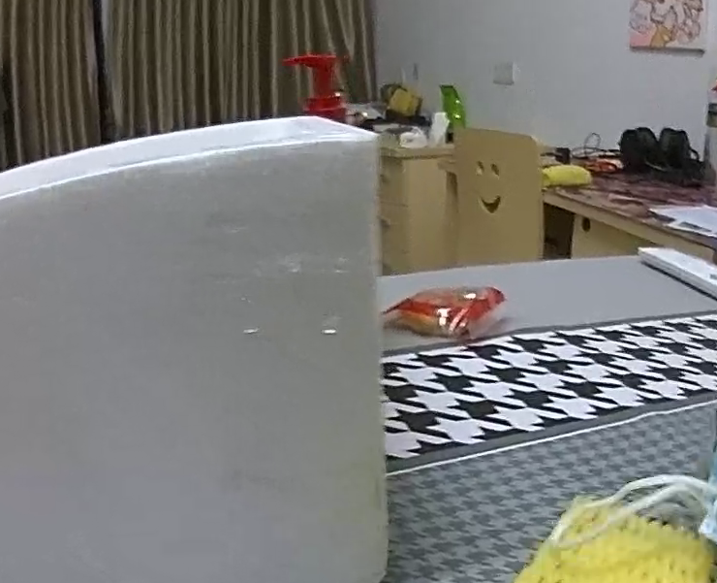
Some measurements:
How far does the surface at <592, 464> lie from the point of view of this shot in centimetres? Number only. 27.0
Which of these two is further from the camera: the surface at <663, 46>, the surface at <43, 478>? surface at <663, 46>
What's the front-to-back distance from the surface at <91, 190> to the surface at <551, 575>, relative to the camera in centimetres? Number only. 4.1
What's the camera depth reading for the surface at <678, 88> in centimetres? Number only. 139.0
The surface at <592, 464> is how far from the surface at <663, 46> in centimetres? Number only. 155.8
What distance is the surface at <322, 462> from the camera at in centimetres? Number only. 17.8
What is the direct line distance between the surface at <43, 478> and the surface at <551, 575> in centimetres? Number only. 17.3
